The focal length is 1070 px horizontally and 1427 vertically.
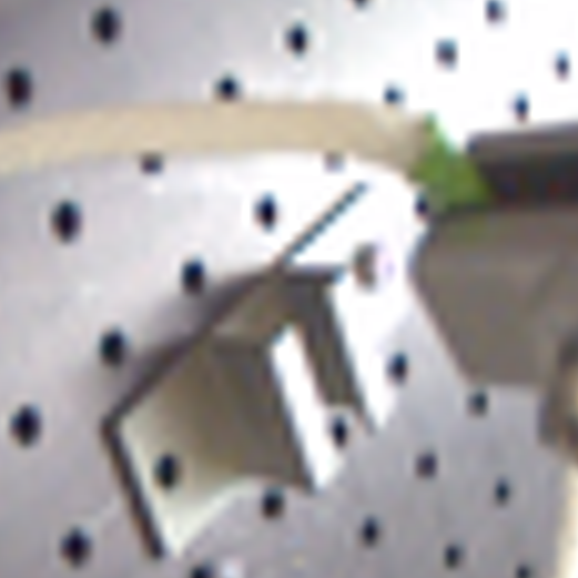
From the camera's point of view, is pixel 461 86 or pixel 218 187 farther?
pixel 461 86

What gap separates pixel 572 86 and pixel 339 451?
0.127 m

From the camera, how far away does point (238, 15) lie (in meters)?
0.256

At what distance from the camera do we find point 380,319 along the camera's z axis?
0.923 feet

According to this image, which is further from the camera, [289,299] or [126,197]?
[289,299]

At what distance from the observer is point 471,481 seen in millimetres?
311

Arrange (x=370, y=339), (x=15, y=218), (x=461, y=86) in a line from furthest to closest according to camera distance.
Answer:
(x=461, y=86) → (x=370, y=339) → (x=15, y=218)

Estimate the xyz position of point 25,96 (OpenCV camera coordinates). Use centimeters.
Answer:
(-5.7, -3.2, 22.7)

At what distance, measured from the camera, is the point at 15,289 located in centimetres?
22.2

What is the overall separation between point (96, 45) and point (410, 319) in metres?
0.108

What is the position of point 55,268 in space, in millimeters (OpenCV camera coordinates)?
(-51, -3, 228)

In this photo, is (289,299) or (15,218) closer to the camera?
(15,218)

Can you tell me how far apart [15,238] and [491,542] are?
0.549 feet

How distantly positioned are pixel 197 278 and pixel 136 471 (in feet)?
0.130

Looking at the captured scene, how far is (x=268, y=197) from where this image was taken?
0.264m

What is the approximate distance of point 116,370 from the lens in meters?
0.238

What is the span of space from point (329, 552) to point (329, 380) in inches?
1.60

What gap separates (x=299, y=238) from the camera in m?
0.269

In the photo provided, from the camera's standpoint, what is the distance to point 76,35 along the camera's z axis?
0.752ft

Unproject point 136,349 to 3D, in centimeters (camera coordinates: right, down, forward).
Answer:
(-3.5, 1.0, 24.1)

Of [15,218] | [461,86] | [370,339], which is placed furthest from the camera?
[461,86]

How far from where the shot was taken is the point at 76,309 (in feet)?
0.759

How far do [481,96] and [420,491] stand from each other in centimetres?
8.8
